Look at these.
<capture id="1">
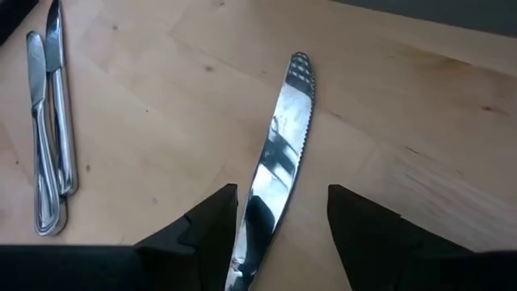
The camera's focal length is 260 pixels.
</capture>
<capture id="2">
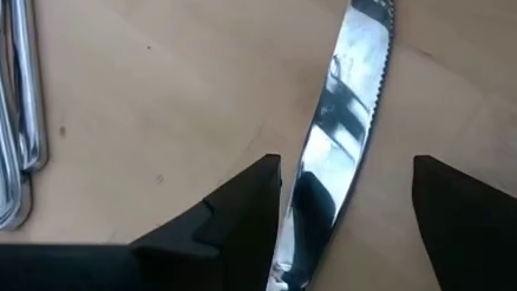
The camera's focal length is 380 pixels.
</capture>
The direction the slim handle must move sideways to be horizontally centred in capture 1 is right.
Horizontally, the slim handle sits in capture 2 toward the left.
